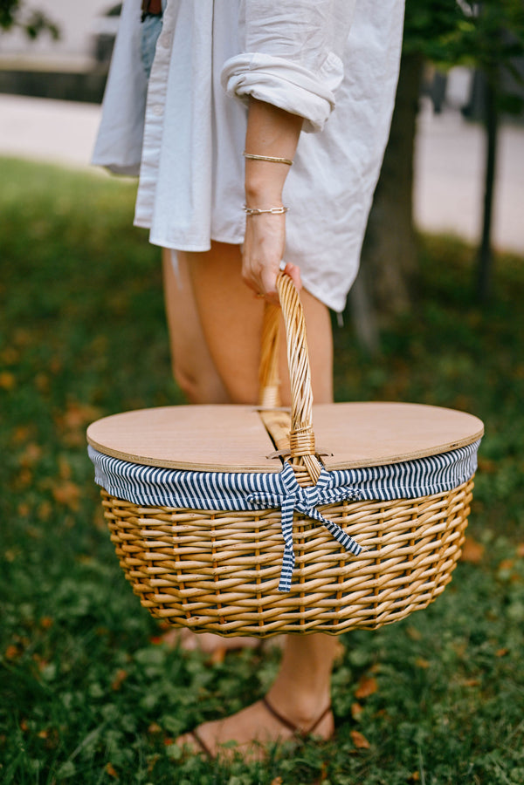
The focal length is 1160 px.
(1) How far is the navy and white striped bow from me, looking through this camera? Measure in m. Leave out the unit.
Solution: 1.24
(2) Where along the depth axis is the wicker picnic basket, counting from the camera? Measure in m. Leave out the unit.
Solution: 1.24
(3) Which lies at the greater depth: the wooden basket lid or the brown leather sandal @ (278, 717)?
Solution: brown leather sandal
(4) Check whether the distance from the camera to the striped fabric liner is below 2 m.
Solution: Yes
